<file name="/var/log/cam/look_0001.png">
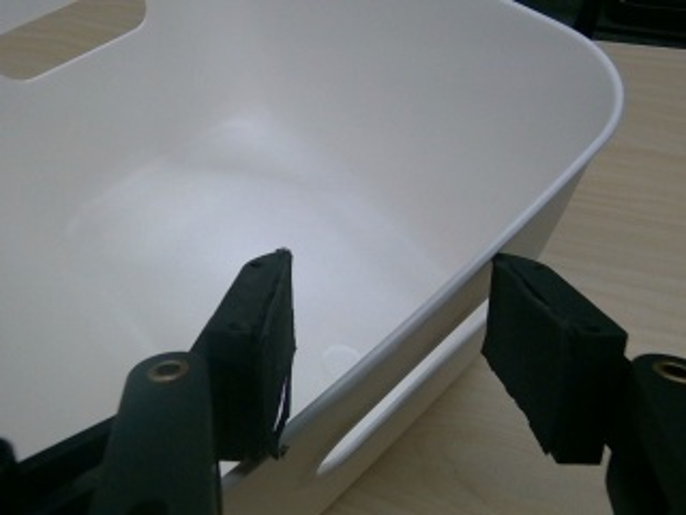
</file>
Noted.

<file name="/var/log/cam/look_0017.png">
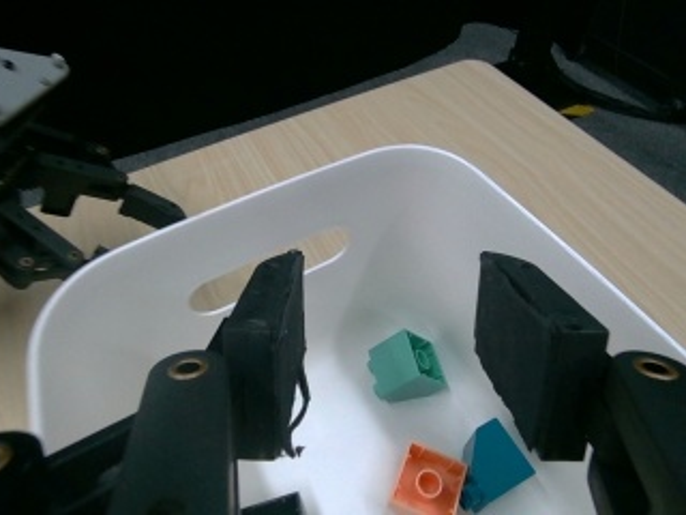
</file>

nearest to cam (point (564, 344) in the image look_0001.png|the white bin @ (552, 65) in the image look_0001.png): Point (564, 344) in the image look_0001.png
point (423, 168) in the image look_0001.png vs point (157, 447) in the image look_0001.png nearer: Point (157, 447) in the image look_0001.png
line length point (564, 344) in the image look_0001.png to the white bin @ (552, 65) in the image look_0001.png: 14.4 cm
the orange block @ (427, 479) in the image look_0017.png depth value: 23.6 cm
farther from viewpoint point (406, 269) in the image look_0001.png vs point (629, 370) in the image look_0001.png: Point (406, 269) in the image look_0001.png
